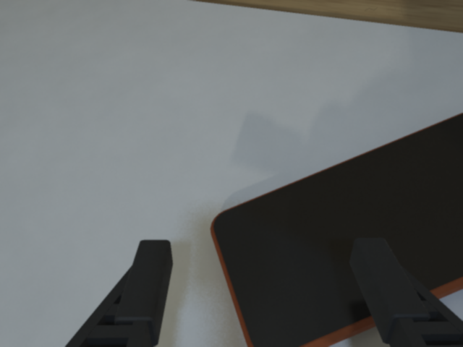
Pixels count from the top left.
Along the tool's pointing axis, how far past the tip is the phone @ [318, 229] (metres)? 0.030 m
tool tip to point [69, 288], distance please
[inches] 4.2 in
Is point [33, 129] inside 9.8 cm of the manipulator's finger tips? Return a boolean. false
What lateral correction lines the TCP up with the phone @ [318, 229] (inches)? right: 1.1 in
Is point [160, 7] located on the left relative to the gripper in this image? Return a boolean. true
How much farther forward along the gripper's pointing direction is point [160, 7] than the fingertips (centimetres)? 32.2 cm
